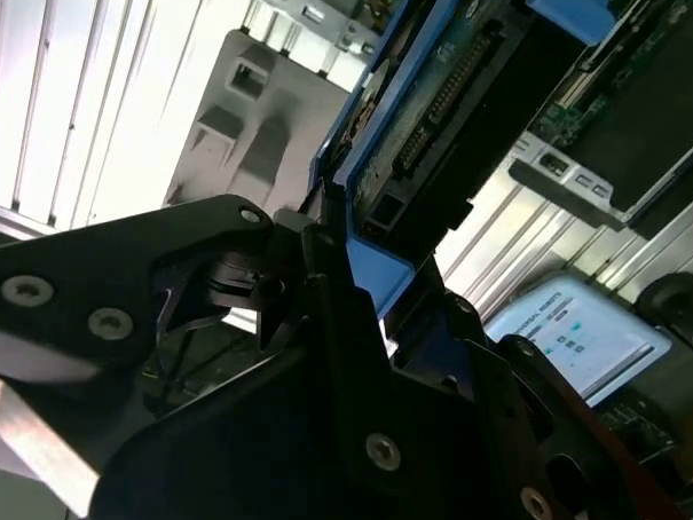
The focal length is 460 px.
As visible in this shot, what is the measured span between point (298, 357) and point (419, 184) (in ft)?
0.202

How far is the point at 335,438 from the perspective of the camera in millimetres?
64

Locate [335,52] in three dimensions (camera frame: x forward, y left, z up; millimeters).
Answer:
(418, 11, 193)

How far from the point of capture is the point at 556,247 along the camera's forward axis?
537 mm

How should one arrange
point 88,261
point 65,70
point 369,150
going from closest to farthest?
point 88,261 → point 369,150 → point 65,70

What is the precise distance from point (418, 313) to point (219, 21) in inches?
15.06

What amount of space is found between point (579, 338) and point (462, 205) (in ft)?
1.750

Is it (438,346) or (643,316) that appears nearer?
(438,346)

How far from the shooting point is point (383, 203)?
0.125 meters

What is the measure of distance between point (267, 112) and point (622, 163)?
1.032ft

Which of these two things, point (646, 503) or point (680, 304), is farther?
point (680, 304)

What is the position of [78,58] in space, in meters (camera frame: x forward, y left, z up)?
(0.422, 0.254, 0.191)

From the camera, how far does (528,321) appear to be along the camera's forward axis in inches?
21.59

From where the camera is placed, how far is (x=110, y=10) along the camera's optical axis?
40.0 centimetres

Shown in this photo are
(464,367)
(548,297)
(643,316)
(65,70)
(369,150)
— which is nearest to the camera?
(464,367)

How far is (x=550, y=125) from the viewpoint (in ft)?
1.432

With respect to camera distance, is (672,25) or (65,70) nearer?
(672,25)

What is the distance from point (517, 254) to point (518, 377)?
1.510 feet

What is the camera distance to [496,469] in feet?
0.236

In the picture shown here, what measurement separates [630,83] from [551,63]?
38.5 cm

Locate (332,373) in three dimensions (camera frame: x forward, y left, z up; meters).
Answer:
(0.072, 0.002, -0.018)

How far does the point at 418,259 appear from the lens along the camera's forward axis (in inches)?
5.02

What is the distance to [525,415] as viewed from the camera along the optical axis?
8.6cm
